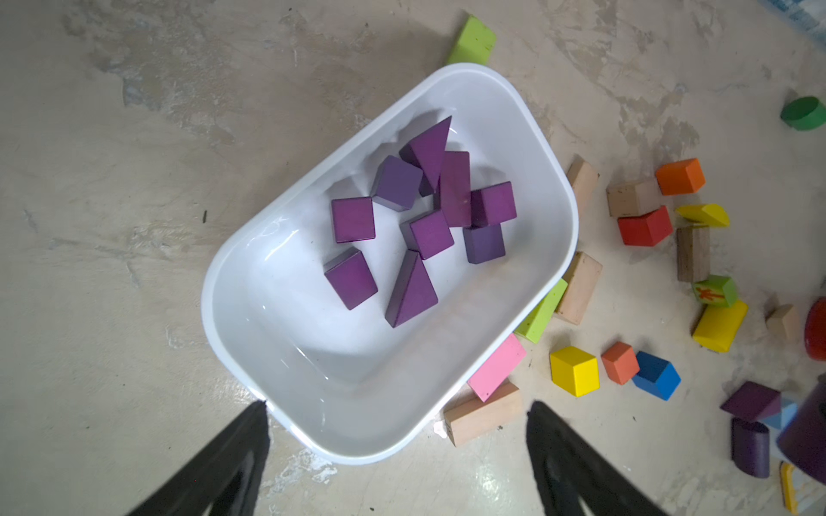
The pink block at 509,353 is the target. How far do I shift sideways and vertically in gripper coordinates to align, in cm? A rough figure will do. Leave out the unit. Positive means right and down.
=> (+10, +11)
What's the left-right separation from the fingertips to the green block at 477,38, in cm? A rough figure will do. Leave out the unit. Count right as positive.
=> +6
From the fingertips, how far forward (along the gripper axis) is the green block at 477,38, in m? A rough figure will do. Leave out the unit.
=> 0.22
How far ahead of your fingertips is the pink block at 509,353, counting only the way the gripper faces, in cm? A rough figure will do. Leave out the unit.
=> 13
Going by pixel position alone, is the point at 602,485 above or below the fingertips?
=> below
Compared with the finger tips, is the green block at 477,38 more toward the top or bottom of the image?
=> top
